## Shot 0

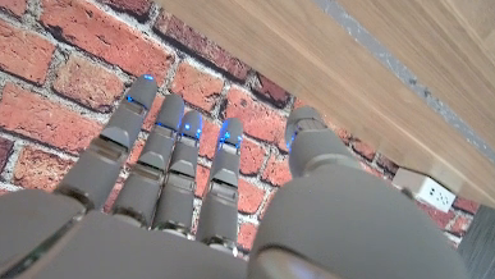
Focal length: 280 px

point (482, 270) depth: 167.2 cm
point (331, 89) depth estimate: 44.7 cm
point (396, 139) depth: 54.5 cm
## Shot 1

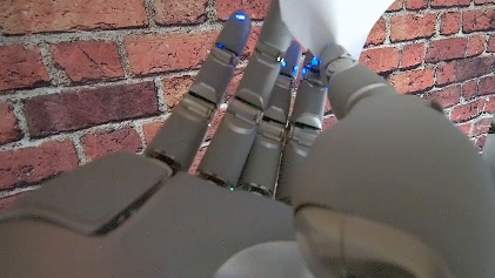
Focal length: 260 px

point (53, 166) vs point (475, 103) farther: point (475, 103)
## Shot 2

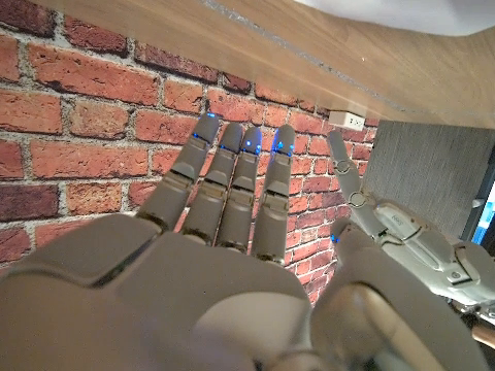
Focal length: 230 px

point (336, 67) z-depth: 37.6 cm
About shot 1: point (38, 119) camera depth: 46.0 cm
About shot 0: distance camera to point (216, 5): 34.4 cm
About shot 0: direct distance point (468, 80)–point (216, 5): 25.1 cm
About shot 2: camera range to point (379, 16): 20.5 cm
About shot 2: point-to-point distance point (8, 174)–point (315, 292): 113.8 cm
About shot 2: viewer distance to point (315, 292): 111.1 cm
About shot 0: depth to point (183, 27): 45.6 cm
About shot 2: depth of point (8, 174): 39.6 cm
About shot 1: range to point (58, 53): 43.9 cm
